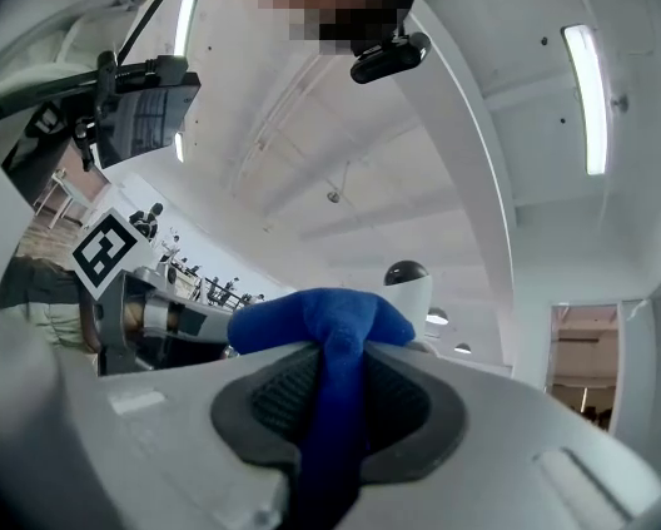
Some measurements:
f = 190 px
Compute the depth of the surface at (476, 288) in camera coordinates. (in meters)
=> About 3.547 meters
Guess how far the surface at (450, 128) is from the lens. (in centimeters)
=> About 60.9 centimeters
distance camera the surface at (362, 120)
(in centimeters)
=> About 208.8 centimeters
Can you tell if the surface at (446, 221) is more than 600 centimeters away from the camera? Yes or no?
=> No
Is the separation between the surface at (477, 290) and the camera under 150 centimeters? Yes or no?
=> No
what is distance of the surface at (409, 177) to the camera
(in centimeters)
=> About 255.0 centimeters
